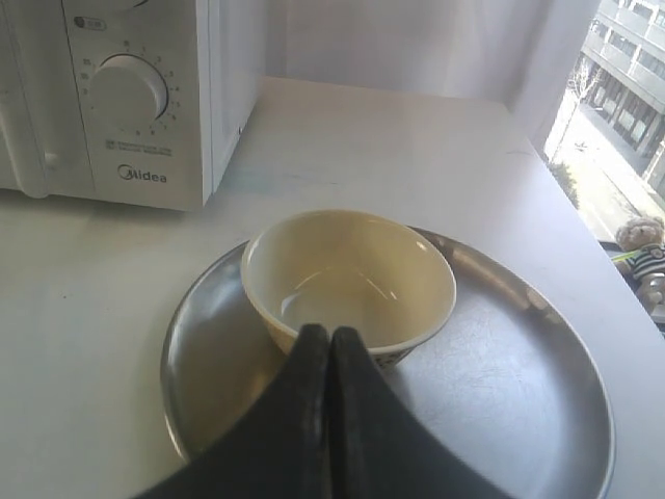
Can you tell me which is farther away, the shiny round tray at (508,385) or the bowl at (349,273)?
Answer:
The bowl.
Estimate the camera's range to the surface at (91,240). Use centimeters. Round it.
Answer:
40 cm.
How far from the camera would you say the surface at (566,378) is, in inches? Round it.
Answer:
13 in.
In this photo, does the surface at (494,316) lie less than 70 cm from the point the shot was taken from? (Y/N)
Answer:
Y.
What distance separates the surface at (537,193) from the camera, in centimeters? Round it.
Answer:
54 cm.
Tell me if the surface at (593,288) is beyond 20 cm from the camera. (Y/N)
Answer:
Y.
